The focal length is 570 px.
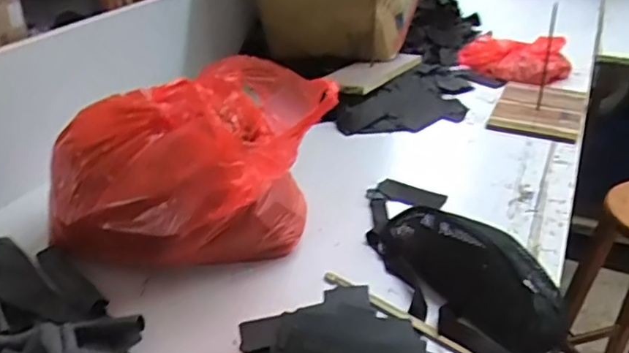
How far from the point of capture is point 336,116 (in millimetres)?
1185

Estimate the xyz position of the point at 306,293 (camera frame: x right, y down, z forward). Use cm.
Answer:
(-1.1, 16.4, 79.7)

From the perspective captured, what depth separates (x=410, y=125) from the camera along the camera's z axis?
4.262 ft

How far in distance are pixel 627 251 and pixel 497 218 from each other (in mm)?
1036

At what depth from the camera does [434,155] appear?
1215 mm

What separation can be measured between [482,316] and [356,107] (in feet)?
1.96

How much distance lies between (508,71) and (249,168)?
3.384 feet

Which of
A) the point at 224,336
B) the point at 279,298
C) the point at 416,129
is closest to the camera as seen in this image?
the point at 224,336

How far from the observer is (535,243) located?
0.89 meters

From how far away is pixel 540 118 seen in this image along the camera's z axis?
1.30 metres

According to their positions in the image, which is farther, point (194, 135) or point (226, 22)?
point (226, 22)

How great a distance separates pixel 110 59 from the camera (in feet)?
5.06

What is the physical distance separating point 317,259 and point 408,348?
0.23 metres

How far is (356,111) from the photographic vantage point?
1.21 meters

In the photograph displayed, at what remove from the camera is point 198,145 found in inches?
28.36

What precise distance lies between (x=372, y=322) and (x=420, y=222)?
23.0 cm

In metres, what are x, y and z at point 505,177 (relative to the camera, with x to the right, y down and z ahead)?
(0.367, 0.003, 1.092)

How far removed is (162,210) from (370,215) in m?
0.36

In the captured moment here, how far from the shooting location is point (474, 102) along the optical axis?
1384 mm

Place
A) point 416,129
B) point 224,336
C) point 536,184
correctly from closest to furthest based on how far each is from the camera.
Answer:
point 224,336 < point 536,184 < point 416,129

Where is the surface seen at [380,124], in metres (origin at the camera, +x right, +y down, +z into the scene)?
(0.144, -0.113, 1.241)

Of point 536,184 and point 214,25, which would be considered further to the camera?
point 214,25
